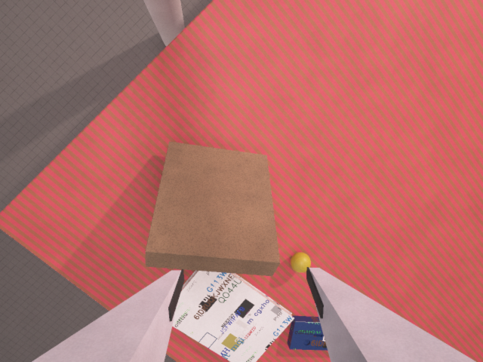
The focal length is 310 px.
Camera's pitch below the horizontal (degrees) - 76 deg
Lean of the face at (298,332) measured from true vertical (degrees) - 90 deg
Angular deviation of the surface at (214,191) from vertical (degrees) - 34 deg
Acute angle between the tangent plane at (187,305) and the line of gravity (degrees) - 90 deg
